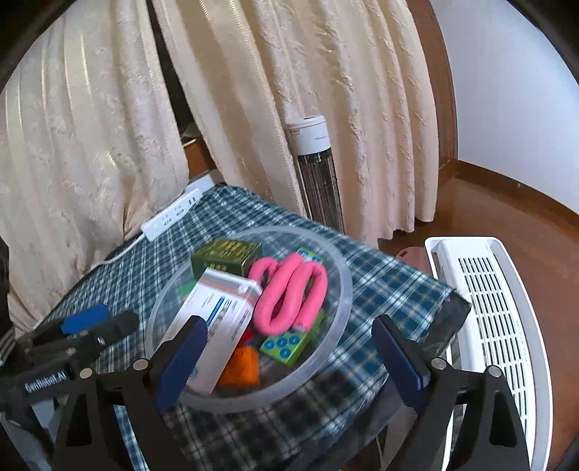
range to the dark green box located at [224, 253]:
9.6 inches
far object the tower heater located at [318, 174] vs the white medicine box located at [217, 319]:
the tower heater
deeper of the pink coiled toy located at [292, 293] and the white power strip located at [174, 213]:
the white power strip
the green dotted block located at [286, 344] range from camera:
6.9 inches
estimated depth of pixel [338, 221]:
30.0 inches
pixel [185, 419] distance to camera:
5.8 inches
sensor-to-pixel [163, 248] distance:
16.7 inches
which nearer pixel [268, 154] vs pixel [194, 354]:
pixel [194, 354]
